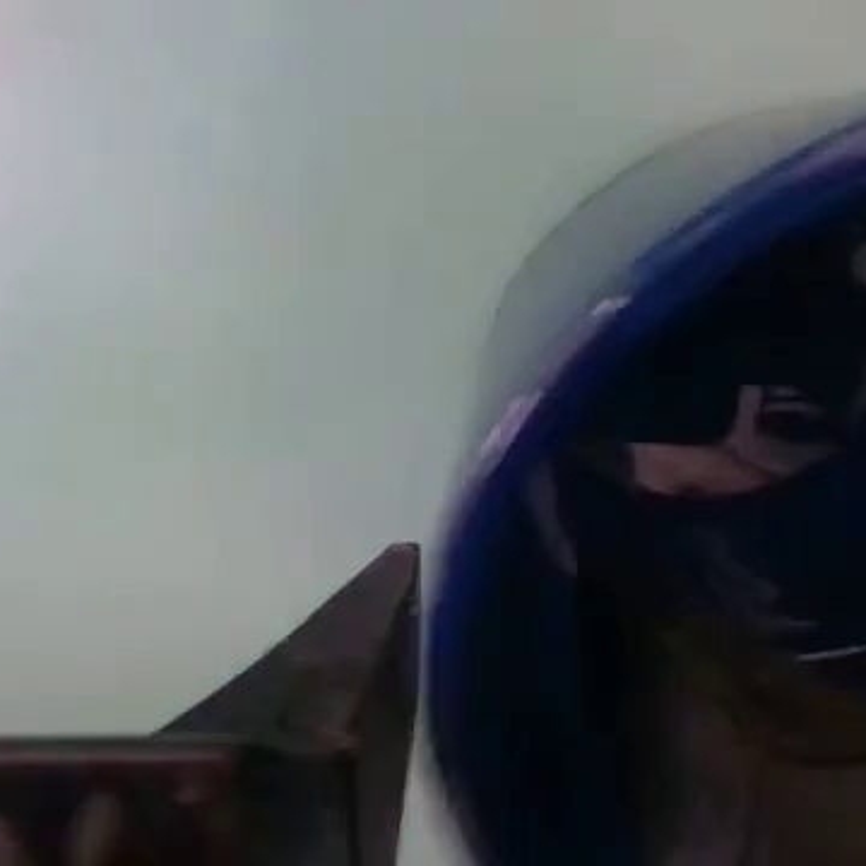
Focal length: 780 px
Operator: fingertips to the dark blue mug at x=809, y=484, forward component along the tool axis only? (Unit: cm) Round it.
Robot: Roughly 4 centimeters
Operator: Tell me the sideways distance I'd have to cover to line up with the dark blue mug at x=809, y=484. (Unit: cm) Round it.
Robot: Right 6 centimeters
